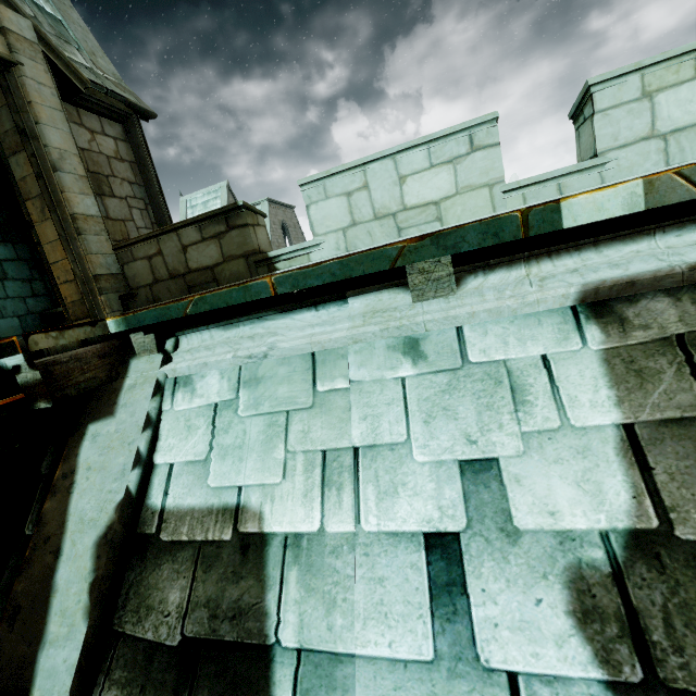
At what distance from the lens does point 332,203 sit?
4.69 m

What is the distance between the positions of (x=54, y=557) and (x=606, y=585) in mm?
2558

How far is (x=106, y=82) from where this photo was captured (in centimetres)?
703

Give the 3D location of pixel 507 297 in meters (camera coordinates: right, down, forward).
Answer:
(0.76, -0.24, 1.65)

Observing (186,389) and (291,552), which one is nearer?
(291,552)

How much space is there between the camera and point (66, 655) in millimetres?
1599

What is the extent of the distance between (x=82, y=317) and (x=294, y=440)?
587 centimetres

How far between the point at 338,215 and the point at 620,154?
3.23 m

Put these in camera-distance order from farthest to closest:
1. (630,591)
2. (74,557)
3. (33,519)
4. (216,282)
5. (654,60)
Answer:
(216,282), (654,60), (33,519), (74,557), (630,591)

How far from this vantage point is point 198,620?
155 centimetres

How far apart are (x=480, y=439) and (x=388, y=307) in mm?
814

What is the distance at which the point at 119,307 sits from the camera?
598 cm

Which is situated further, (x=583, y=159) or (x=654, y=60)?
(x=583, y=159)

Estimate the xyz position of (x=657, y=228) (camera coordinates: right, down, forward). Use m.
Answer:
(1.39, -0.53, 1.56)

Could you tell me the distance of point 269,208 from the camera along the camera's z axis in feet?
106

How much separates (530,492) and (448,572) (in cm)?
44

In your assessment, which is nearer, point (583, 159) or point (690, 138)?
point (690, 138)

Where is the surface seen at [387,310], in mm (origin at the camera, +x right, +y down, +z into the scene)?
(212, -200, 1856)

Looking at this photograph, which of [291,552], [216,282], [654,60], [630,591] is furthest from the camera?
[216,282]

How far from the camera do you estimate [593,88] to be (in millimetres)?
3711

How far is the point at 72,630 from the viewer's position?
165cm

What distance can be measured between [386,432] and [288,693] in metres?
1.04

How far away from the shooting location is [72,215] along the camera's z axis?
18.1 ft
